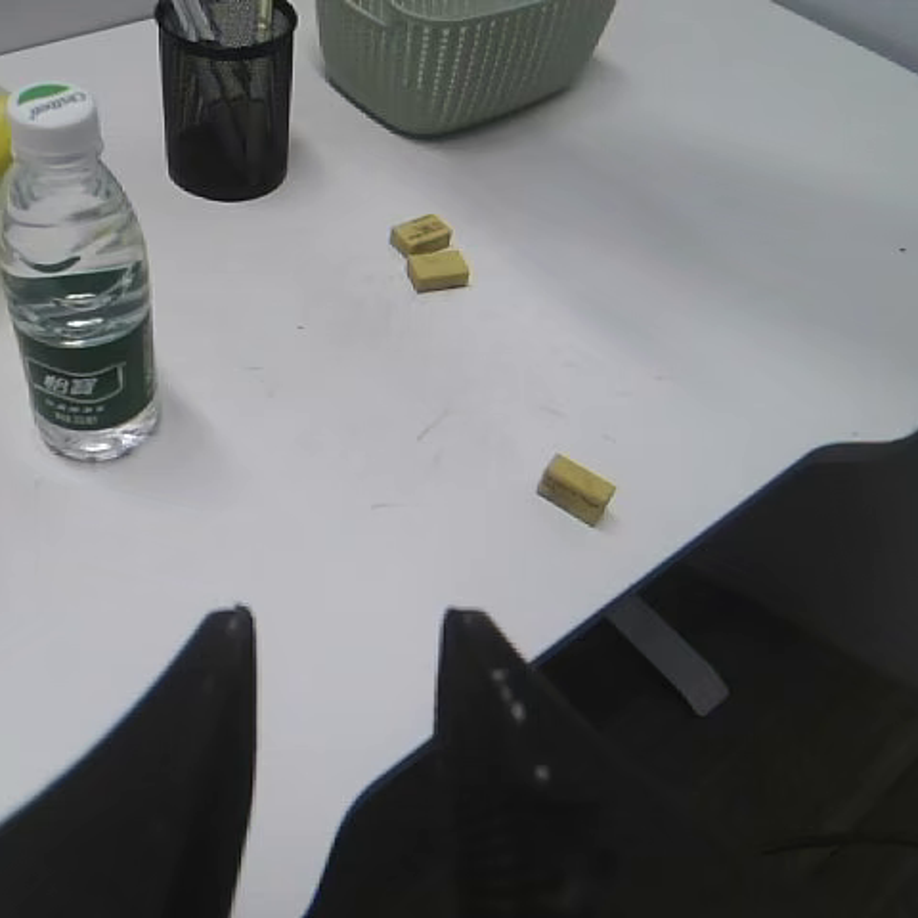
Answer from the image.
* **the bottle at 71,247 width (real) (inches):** 2.2
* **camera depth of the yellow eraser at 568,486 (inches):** 17.1
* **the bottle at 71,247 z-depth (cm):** 35.0
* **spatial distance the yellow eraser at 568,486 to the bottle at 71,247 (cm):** 24.3
